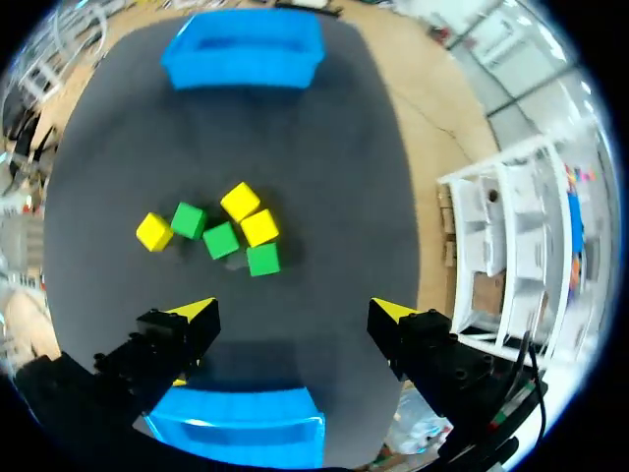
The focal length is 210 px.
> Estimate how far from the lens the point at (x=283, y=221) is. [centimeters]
24.1
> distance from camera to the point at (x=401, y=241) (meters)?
0.268
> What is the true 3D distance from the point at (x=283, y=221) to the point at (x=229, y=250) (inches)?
2.8
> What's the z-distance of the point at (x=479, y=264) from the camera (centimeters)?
95.7
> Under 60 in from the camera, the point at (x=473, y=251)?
Yes
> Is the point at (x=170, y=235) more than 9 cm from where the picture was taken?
Yes
